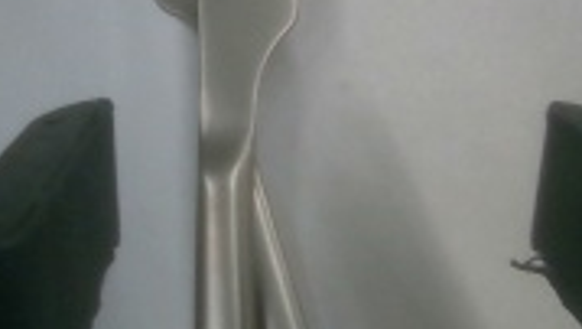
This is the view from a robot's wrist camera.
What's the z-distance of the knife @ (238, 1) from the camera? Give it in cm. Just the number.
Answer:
15.2
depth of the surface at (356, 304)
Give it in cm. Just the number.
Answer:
14.3
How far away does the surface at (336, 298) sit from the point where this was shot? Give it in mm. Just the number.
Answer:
144
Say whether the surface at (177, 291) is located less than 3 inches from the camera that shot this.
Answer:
No.
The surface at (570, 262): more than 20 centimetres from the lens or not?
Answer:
No.
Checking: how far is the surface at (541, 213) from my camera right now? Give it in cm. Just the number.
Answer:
10.0
